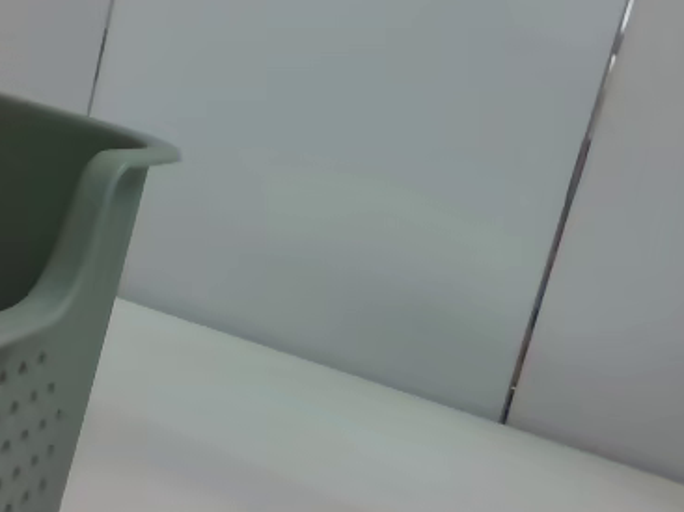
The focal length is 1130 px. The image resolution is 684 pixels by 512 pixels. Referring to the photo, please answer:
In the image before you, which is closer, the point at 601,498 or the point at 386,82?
the point at 601,498

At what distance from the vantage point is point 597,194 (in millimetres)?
846

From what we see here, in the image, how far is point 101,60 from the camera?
0.921 meters

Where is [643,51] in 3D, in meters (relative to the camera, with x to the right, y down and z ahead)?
(0.213, -0.146, 0.829)

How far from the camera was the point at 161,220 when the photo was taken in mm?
926

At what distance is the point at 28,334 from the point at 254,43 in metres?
0.676

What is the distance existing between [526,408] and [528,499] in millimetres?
163

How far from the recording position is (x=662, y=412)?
851 millimetres

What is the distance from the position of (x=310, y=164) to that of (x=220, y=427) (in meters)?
0.272

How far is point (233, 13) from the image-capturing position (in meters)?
0.894

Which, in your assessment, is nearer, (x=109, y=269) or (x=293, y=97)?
(x=109, y=269)

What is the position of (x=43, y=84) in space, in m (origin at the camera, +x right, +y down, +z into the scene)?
(-0.222, -0.128, 0.834)

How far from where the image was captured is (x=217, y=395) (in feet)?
2.461

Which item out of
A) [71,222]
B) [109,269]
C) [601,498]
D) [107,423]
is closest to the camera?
[71,222]

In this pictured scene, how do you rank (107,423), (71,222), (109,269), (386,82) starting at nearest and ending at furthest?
(71,222) < (109,269) < (107,423) < (386,82)

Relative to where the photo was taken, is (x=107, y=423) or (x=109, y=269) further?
(x=107, y=423)

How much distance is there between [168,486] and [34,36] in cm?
37.3

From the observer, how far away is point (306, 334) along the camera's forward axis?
90.7 centimetres

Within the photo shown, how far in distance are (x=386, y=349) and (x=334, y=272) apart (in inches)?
2.85

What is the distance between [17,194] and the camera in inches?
13.91

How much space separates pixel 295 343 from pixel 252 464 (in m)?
0.271

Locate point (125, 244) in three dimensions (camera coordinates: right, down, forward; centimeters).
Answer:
(-6.2, -0.3, 32.0)

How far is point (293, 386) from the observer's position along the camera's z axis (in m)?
0.816
